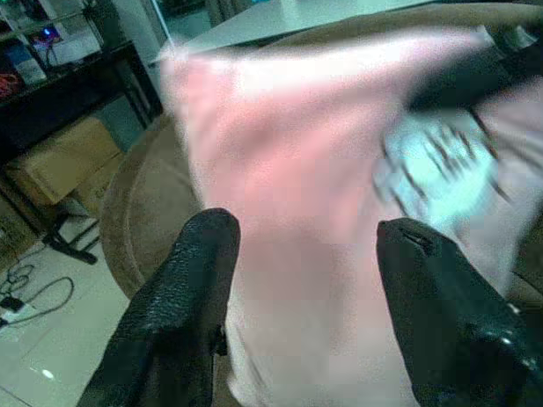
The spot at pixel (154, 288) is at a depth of 6.5 cm.
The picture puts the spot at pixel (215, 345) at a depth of 7.1 cm.
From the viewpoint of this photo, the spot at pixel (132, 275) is 59.2 cm away.
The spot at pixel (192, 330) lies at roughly 6.1 cm from the camera.
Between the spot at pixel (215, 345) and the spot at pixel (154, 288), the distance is 1.7 cm.
